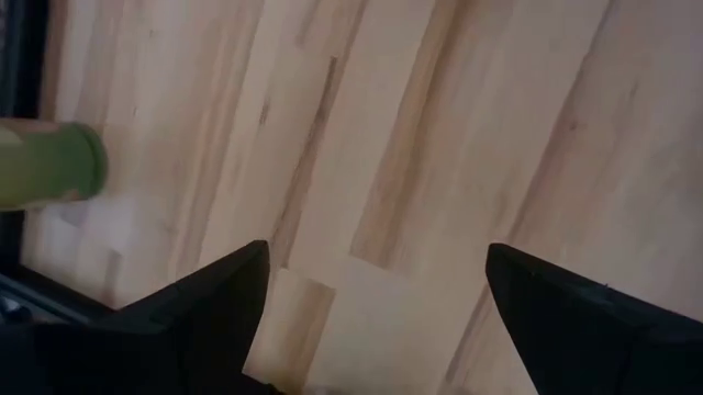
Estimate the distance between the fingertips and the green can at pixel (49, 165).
around 0.275 meters
